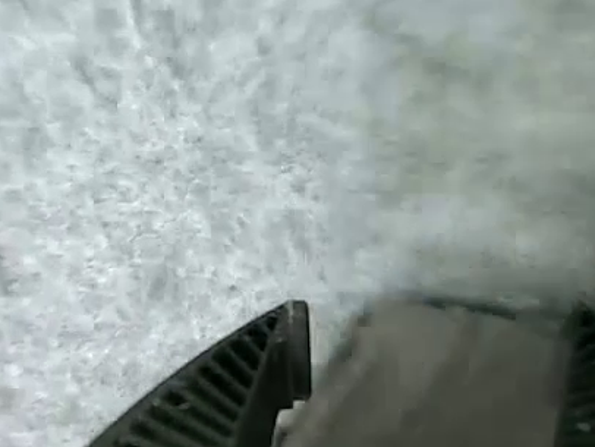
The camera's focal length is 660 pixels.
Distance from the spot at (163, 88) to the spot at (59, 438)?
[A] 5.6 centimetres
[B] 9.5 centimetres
B
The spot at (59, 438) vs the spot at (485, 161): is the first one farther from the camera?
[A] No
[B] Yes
B
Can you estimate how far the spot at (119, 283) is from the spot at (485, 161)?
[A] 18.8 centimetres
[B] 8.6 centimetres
B
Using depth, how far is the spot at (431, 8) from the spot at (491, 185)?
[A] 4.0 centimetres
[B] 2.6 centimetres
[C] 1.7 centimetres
A
